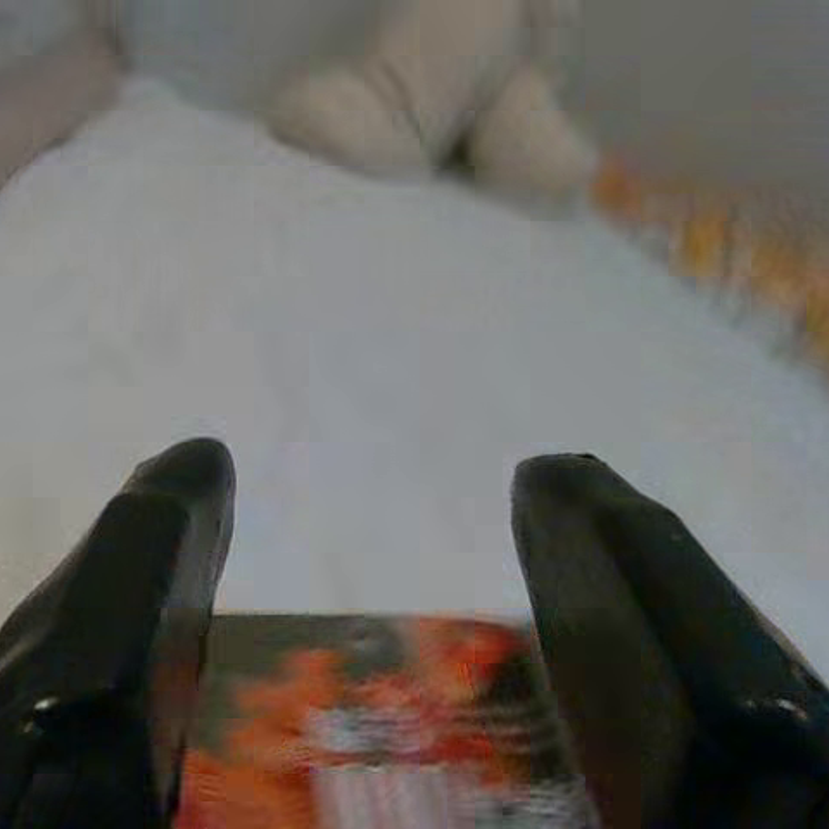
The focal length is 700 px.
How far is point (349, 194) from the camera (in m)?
0.793
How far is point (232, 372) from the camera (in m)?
0.413
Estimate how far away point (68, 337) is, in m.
0.396
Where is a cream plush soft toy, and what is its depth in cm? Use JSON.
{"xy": [456, 73], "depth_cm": 90.4}
